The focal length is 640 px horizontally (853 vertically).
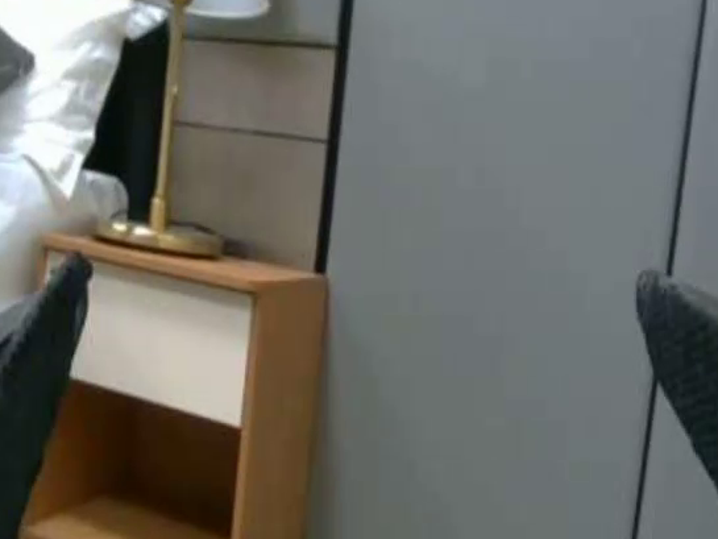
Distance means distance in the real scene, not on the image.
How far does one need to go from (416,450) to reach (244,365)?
0.366 m

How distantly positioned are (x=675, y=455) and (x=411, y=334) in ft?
1.348

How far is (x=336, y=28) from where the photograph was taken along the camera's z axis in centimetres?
109.9

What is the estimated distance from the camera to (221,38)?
115.8 centimetres

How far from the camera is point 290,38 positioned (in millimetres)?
1122

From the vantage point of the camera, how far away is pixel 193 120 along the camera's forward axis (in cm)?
117.8

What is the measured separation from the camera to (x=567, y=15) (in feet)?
3.289

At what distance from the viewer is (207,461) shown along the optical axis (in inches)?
45.00

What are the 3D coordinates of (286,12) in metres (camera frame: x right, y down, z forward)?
(-0.129, -0.333, 1.122)

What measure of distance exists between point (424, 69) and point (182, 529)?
694mm

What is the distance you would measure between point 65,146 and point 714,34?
98.3cm

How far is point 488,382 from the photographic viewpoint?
1040 mm

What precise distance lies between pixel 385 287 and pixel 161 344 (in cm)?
38.7

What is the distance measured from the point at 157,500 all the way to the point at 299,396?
32.1 centimetres

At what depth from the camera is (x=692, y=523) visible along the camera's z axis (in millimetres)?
953

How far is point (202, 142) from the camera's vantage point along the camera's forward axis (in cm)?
117.4

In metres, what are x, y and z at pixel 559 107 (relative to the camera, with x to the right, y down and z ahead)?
(0.301, -0.184, 1.007)

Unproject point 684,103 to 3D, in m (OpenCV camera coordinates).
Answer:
(0.463, -0.178, 0.958)
